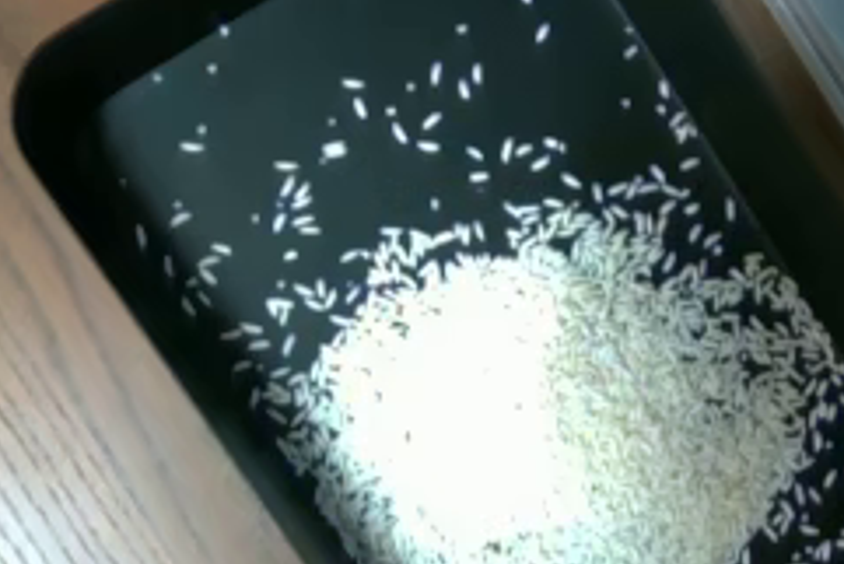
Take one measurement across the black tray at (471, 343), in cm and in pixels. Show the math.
Physical span ≈ 19.8 cm
Edges: (256, 488), (786, 134)
Apparent span = √((786 − 256)² + (488 − 134)²) = 637 px
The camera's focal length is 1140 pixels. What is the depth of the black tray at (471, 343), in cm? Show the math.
Distance = focal length × physical span / apparent span = 1140 × 19.8 / 637 = 35.4 cm
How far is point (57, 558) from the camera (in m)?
0.336
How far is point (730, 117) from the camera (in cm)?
36.1
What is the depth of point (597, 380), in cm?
35.8
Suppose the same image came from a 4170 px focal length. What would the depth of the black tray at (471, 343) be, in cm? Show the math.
Distance = focal length × physical span / apparent span = 4170 × 19.8 / 637 = 129.6 cm
